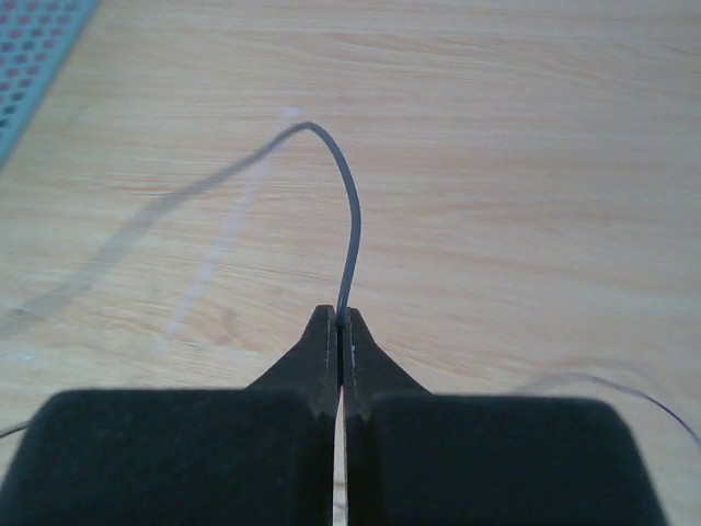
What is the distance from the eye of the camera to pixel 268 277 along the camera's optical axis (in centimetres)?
36.1

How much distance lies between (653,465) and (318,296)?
27.6cm

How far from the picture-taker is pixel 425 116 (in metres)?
0.381

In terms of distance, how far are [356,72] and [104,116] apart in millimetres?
245

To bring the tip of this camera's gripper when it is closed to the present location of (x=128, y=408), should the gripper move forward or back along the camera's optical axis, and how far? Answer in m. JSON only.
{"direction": "back", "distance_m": 0.116}

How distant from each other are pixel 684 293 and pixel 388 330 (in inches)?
9.13

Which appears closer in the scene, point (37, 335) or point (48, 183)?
point (37, 335)

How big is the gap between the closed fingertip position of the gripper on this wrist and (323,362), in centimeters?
5.6

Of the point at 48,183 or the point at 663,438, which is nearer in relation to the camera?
the point at 663,438

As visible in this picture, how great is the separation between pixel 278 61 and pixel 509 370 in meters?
0.343

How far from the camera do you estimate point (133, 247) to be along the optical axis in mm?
377

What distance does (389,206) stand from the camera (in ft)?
1.202

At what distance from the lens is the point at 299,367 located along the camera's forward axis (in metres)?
0.090

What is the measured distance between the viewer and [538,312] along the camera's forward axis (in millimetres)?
337

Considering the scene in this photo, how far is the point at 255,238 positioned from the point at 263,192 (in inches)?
1.66

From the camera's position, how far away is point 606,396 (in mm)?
320

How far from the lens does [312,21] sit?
413 mm

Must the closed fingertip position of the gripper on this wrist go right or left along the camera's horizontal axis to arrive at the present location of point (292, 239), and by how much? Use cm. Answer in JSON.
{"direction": "left", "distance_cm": 4.5}

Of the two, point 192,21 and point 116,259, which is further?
point 192,21

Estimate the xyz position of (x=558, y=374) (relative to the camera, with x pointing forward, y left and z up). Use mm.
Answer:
(326, -157, -83)

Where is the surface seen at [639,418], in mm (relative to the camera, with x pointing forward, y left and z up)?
(314, -212, -113)

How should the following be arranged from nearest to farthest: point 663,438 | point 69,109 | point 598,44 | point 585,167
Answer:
point 663,438
point 585,167
point 598,44
point 69,109

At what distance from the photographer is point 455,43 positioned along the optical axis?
395 millimetres

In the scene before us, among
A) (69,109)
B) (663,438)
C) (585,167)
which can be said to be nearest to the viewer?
(663,438)

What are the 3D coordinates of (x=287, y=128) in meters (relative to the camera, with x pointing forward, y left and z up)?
(0.390, 0.059, 0.124)

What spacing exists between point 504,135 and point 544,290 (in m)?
0.138

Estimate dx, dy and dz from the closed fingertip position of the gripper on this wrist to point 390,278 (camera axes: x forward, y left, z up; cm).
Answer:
(20.4, -3.6, 0.7)
